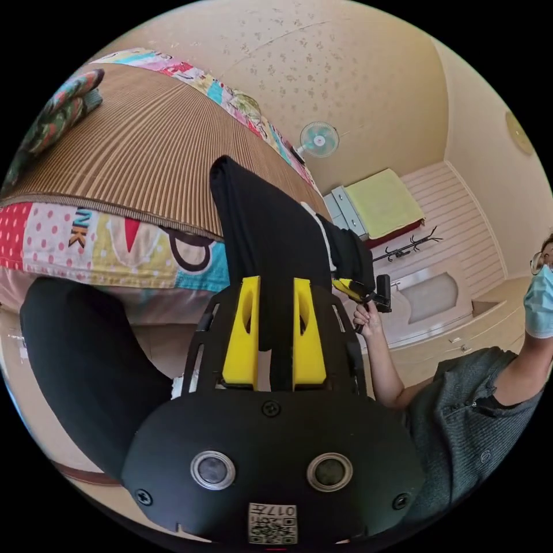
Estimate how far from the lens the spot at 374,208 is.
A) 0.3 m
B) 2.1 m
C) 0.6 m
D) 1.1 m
B
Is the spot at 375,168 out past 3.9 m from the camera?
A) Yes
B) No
B
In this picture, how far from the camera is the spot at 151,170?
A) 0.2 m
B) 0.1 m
A
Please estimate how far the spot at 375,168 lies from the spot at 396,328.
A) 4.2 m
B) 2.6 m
B
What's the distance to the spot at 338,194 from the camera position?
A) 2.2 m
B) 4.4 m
A
